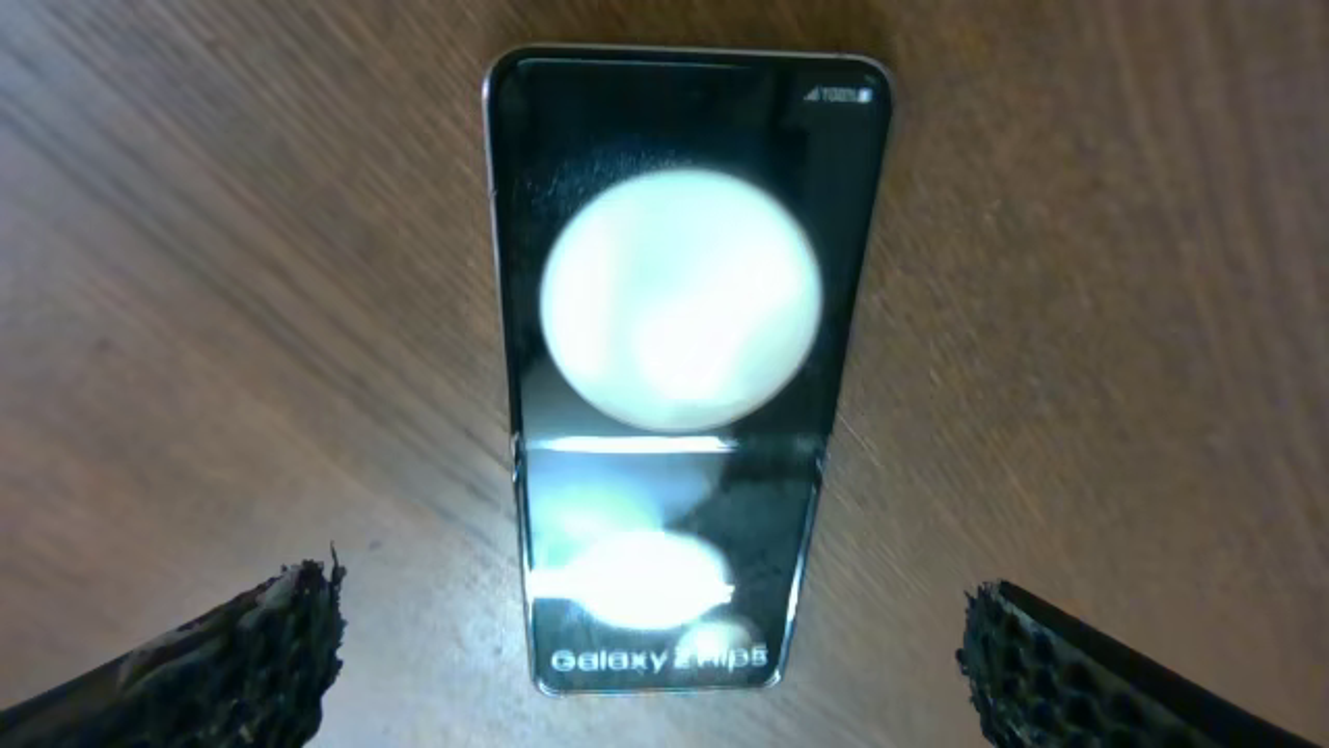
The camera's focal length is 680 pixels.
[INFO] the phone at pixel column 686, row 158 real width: 7.2 centimetres
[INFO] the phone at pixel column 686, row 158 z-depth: 12.4 centimetres
